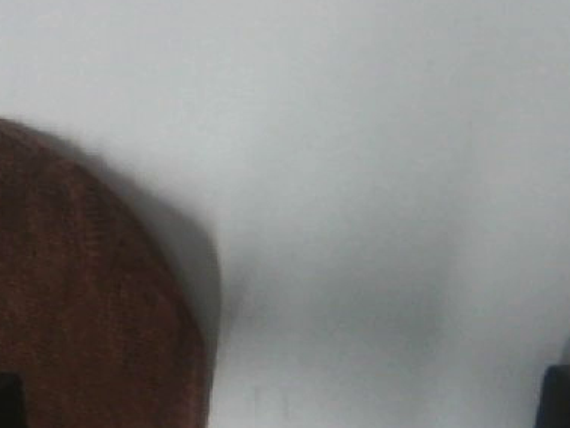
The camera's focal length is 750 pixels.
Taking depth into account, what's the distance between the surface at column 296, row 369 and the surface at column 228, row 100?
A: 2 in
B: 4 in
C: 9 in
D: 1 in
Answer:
A
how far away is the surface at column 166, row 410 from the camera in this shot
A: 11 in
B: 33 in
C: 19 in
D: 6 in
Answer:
D
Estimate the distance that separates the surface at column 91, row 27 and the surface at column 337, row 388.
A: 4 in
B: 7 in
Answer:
A
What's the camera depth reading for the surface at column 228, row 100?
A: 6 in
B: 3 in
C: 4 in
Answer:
A
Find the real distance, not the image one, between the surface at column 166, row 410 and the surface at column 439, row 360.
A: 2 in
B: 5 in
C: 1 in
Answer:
A
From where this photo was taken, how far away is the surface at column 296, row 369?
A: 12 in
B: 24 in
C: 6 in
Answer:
C
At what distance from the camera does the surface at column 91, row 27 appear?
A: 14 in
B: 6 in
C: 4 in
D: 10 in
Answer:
B
